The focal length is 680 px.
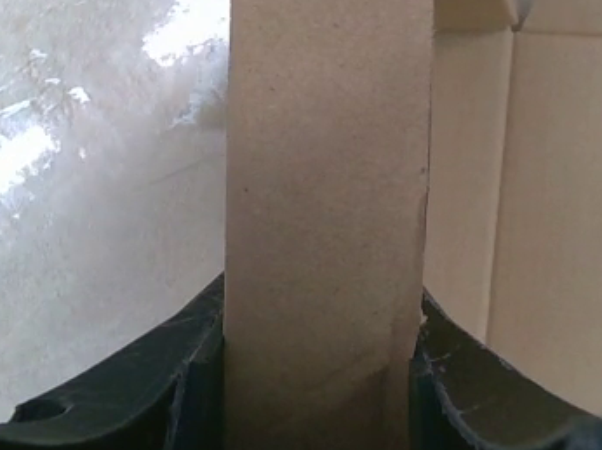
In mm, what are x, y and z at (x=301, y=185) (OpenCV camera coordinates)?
(0, -6, 98)

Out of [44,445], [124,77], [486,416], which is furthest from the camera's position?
[124,77]

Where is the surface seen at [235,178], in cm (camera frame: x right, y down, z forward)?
(-0.9, -0.7, 10.0)

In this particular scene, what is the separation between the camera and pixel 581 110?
20.6 centimetres

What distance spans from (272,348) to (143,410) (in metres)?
0.03

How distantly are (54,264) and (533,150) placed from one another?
0.15 metres

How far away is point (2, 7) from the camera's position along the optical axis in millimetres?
195

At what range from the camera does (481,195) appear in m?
0.22

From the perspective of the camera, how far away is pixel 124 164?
207mm

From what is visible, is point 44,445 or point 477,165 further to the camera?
point 477,165

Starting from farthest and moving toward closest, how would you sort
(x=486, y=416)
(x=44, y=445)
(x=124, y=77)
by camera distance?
(x=124, y=77)
(x=486, y=416)
(x=44, y=445)

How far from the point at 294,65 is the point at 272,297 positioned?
0.111ft

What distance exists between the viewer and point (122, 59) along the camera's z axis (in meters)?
0.20

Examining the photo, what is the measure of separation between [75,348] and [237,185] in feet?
0.45

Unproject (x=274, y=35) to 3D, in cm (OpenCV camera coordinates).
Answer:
(-0.4, -2.7, 9.6)

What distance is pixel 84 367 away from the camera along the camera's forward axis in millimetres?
216

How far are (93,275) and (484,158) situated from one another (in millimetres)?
127

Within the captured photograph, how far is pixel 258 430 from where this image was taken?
10.4 cm

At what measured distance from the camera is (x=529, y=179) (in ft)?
0.70

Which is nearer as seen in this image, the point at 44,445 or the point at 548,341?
the point at 44,445

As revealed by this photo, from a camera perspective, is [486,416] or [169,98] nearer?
[486,416]

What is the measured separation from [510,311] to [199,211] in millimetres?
106

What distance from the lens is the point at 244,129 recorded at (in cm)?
9.8
